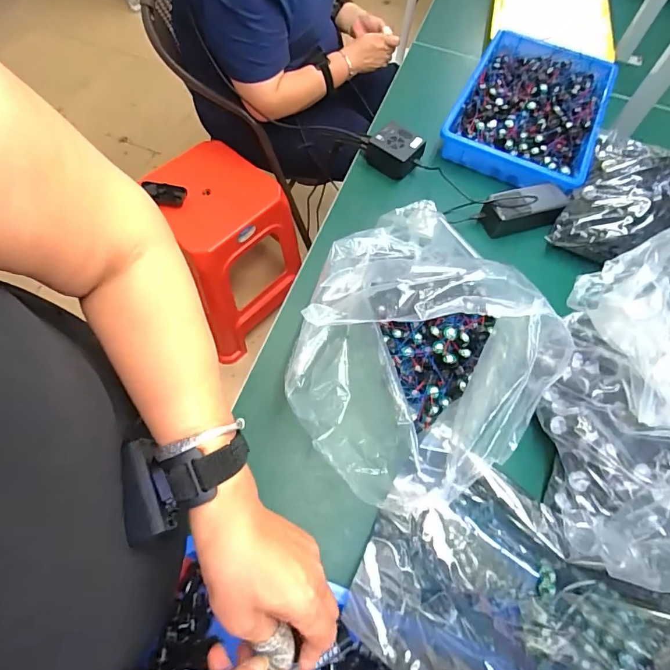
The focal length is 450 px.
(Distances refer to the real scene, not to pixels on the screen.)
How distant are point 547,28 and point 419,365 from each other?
3.575 ft

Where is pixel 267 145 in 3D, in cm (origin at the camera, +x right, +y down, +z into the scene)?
(-17.7, -49.5, 111.9)

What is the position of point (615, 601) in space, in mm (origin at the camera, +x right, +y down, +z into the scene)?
(283, 267, 481)

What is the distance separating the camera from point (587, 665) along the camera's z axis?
0.45 metres

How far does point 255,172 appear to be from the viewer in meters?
1.13

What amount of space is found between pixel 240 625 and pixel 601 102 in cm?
93.7

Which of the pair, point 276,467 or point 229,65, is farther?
point 229,65

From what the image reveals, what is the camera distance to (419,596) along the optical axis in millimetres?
470

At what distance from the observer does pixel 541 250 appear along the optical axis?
72.7 centimetres

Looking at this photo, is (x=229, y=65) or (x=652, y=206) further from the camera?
(x=229, y=65)

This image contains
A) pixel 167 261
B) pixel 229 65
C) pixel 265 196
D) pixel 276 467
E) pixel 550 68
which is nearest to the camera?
pixel 167 261

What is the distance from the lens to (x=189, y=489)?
301mm

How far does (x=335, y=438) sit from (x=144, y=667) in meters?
0.28

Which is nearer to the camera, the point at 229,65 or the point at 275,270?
the point at 229,65

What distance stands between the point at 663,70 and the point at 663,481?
65.6 cm

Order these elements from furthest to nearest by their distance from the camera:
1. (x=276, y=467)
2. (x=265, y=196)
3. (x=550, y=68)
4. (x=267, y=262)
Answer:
(x=267, y=262) > (x=265, y=196) > (x=550, y=68) > (x=276, y=467)

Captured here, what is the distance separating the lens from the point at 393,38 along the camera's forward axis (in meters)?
0.99

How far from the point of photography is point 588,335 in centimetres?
56.3

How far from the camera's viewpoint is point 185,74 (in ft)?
3.35

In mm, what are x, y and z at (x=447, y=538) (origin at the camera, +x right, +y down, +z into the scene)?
(125, 226, 524)

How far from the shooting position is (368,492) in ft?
1.55

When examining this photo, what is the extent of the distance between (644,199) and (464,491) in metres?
0.50

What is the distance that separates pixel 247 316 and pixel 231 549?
0.98 m
